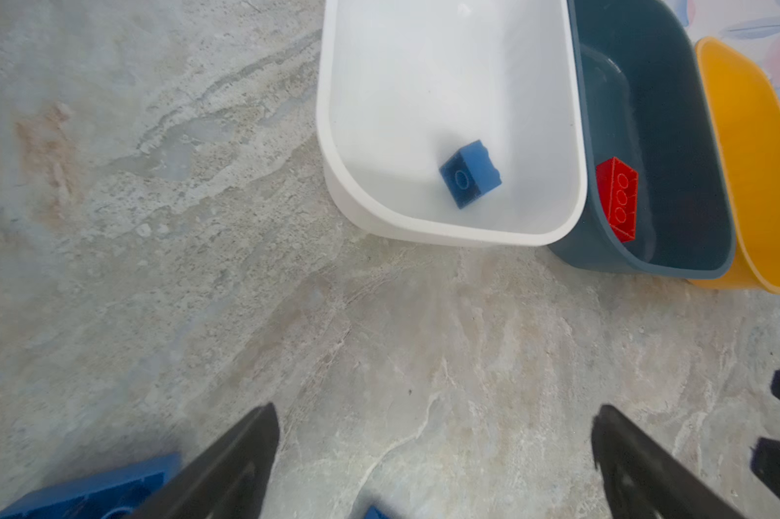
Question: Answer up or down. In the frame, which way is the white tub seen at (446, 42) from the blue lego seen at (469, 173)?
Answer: Up

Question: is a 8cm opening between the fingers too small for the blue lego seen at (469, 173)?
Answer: No

